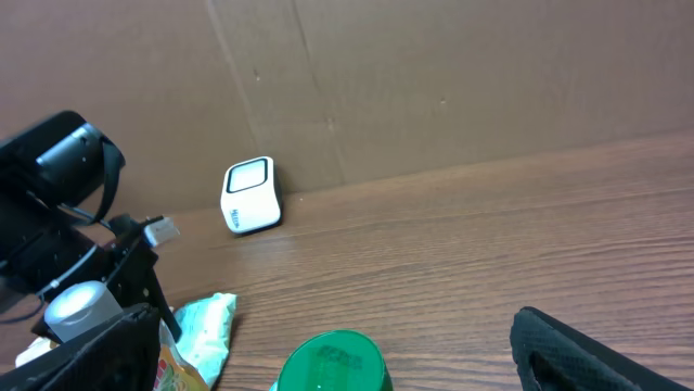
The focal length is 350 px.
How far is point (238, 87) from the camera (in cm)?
61.9
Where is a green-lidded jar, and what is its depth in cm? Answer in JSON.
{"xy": [336, 363], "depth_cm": 20.9}
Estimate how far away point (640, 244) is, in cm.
33.9
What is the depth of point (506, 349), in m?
0.28
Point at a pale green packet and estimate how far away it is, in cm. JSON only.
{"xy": [206, 315], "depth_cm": 37.2}
